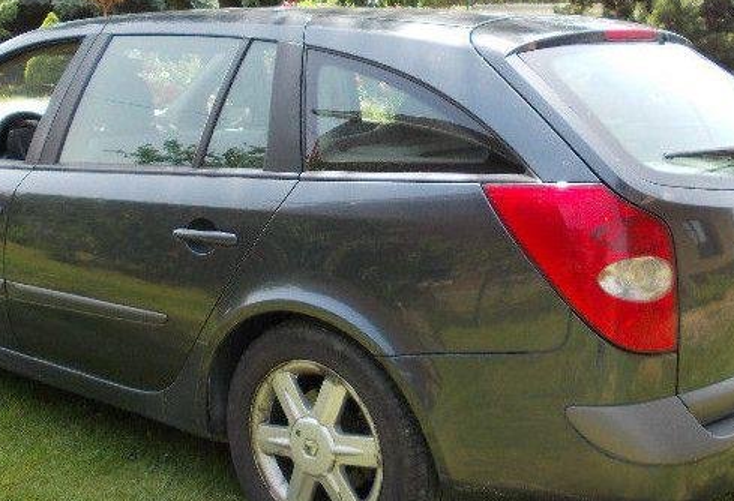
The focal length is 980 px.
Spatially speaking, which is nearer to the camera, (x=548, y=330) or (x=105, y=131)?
(x=548, y=330)

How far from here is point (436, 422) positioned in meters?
2.48

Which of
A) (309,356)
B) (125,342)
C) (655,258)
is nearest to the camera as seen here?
(655,258)

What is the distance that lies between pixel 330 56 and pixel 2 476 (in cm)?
182

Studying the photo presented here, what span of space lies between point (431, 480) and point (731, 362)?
808 mm

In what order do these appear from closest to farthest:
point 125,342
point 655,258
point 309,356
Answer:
point 655,258 < point 309,356 < point 125,342

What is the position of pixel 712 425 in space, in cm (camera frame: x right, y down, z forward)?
(82, 42, 237)

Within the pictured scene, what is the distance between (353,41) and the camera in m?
2.79

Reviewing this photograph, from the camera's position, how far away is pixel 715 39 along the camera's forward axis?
57.9 ft

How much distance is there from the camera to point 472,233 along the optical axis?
236 centimetres

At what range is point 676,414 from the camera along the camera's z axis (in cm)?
229

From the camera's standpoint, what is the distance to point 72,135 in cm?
345

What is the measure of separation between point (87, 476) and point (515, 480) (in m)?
1.62

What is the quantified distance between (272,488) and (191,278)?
661mm

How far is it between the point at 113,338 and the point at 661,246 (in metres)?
1.81

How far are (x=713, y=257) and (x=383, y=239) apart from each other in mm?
797

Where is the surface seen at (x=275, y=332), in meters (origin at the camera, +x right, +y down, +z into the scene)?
(-0.26, 0.23, 2.80)

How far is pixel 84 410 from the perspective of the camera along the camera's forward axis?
3909 millimetres

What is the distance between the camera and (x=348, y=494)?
2.73 metres

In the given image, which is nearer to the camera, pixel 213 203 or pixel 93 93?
pixel 213 203

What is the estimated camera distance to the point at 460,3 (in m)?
26.3

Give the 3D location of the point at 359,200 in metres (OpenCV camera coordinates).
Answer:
(-0.02, -0.13, 2.57)

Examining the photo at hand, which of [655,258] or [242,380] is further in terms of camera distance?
[242,380]
